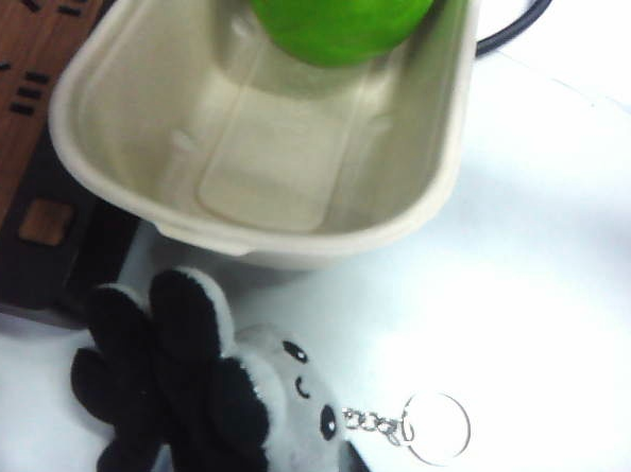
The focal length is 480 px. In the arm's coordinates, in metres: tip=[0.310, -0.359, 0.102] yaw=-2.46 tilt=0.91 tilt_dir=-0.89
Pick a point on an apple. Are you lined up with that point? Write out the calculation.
Apple: at (325, 32)
Spot straight below the gripper: (254, 449)
Error right in the image ≈ 0.016 m
Error up in the image ≈ 0.143 m
Image right, in the arm's axes = (cos(yaw), sin(yaw)) = (cos(-2.46), sin(-2.46)) = (-0.777, -0.630)
Image up, in the arm's axes = (-sin(yaw), cos(yaw)) = (0.630, -0.777)
Move = error right × image right + error up × image up = 0.016 × (-0.777, -0.630) + 0.143 × (0.630, -0.777) = (0.078, -0.121) m
New position = tip + move = (0.310, -0.359) + (0.078, -0.121) = (0.388, -0.480) m
Distance to move = √(0.078² + (-0.121)²) = 0.144 m
Lined up (within 0.02 m)? 0.144 ≥ 0.02, so no
